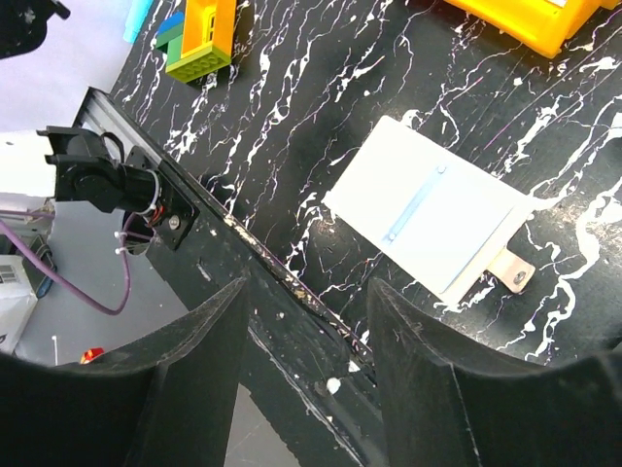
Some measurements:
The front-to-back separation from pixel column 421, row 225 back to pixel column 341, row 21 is 0.08 meters.
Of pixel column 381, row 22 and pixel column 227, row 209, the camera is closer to pixel column 381, row 22.
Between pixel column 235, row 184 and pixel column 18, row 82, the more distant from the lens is pixel column 18, row 82.
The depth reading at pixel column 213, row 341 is 0.10 meters.
